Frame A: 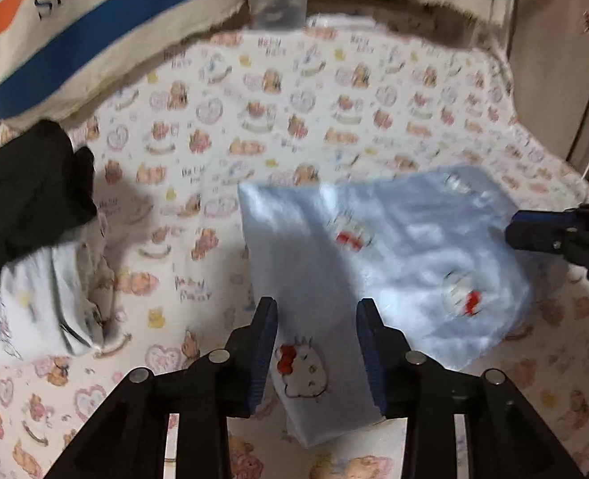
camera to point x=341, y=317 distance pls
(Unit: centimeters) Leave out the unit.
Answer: 13.2
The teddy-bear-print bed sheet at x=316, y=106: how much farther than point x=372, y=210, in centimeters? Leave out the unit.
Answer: 16.6
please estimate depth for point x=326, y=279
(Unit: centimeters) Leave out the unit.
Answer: 14.5
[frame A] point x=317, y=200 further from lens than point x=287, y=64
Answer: nope
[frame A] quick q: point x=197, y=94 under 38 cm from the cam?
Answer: yep
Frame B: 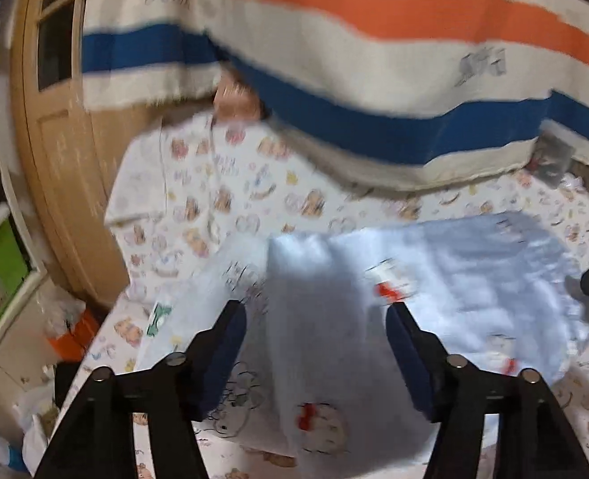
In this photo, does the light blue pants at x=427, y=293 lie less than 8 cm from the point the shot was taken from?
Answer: nope
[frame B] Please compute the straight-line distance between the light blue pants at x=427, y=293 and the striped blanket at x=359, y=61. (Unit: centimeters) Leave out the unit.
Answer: 19.9
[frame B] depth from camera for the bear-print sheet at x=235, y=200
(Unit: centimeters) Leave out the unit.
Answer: 37.4
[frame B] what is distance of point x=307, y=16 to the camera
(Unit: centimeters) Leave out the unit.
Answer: 17.9
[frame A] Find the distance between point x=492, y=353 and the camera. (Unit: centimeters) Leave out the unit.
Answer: 13.8
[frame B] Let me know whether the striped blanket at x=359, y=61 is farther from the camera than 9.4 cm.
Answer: yep
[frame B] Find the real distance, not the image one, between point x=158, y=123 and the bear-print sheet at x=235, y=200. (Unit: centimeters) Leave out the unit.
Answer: 18.1
